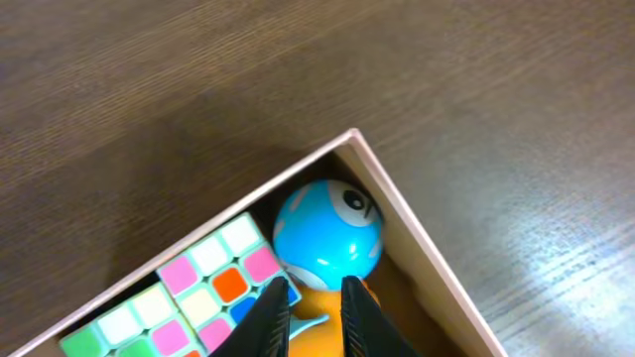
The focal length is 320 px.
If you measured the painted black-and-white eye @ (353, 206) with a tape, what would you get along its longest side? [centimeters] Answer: 2.8 centimetres
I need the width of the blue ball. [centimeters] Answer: 5.7 centimetres
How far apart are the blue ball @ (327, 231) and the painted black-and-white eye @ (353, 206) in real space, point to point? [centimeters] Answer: 1.8 centimetres
